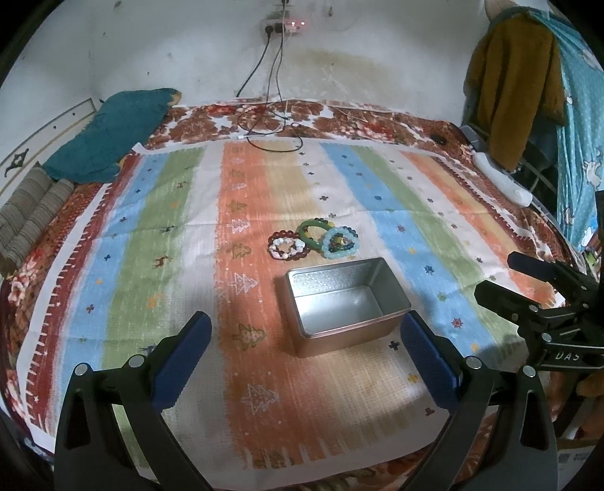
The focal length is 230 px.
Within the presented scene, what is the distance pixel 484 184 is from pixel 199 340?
45.51 inches

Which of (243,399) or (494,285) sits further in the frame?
(243,399)

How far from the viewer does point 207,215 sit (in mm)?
426

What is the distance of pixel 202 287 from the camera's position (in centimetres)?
31.3

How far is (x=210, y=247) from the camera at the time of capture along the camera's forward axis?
14.58 inches

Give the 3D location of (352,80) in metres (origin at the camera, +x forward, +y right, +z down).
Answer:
(0.897, 0.226, -0.824)

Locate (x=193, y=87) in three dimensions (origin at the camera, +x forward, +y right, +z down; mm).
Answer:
(781, -518, -741)

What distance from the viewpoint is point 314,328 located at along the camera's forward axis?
298 mm

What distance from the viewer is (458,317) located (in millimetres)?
327

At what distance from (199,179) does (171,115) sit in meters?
0.577

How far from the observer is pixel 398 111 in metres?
1.036

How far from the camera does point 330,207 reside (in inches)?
19.44

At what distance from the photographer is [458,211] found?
0.582 metres

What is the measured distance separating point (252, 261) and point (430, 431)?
36.2 centimetres

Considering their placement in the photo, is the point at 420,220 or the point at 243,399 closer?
the point at 243,399

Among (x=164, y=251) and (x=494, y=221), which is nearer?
(x=164, y=251)

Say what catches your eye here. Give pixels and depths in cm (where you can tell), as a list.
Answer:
- pale blue bead bracelet (340,242)
- striped cloth (170,227): 39.4 cm
- teal pillow (113,132)
- green bangle (313,230)
- striped cushion (30,212)

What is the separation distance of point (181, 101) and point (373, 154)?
2.951 ft
